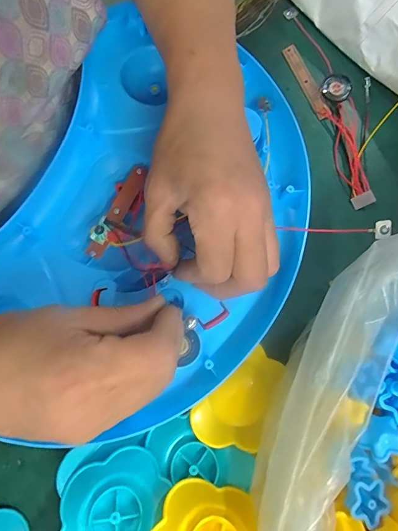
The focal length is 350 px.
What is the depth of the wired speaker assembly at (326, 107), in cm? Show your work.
Edge pixels: (289, 8), (376, 200)
Physical span ≈ 20.3 cm
Span in the image = sqrt((376 - 289)^2 + (200 - 8)^2) = 211 px
Distance = focal length * physical span / span in the image = 350 * 20.3 / 211 = 33.7 cm
